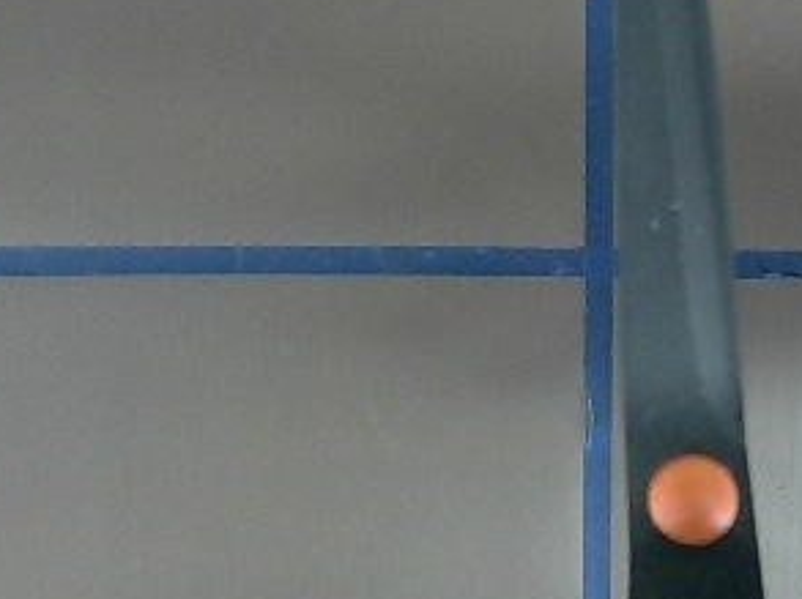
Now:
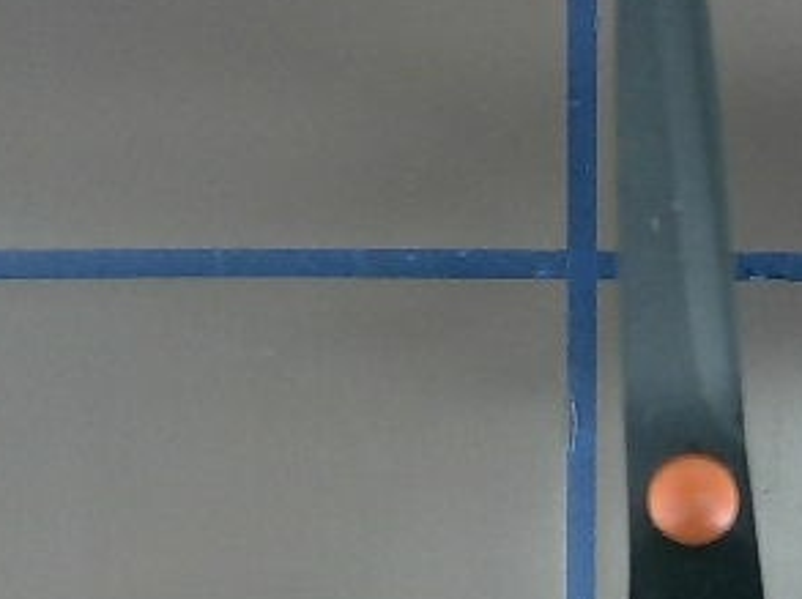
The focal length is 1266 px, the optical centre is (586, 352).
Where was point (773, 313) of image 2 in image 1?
[788, 311]
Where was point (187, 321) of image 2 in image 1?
[207, 317]
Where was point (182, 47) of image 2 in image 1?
[202, 46]
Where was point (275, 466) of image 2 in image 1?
[293, 461]
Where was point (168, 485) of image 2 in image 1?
[188, 480]
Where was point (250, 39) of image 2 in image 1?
[270, 38]
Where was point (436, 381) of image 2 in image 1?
[454, 378]
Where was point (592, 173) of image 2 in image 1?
[609, 172]
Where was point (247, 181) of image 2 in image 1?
[267, 179]
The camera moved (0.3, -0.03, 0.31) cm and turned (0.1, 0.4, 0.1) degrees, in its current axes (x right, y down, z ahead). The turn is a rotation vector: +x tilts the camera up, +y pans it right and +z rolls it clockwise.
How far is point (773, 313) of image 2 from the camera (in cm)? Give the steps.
Same point in image 1: (788, 311)
Lens distortion: small
Without the rotation = (788, 311) rotated by (-0.1, -0.4, -0.1) degrees = (779, 313)
Disparity in x = 779 - 773 = 6 px, too small to triangulate
Depth by eye ~ 43.6 cm
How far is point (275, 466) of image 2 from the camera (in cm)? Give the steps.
Same point in image 1: (293, 461)
Lens distortion: small
Without the rotation = (293, 461) rotated by (-0.1, -0.4, -0.1) degrees = (284, 464)
Disparity in x = 284 - 275 = 9 px, too small to triangulate
Depth by eye ~ 44.0 cm
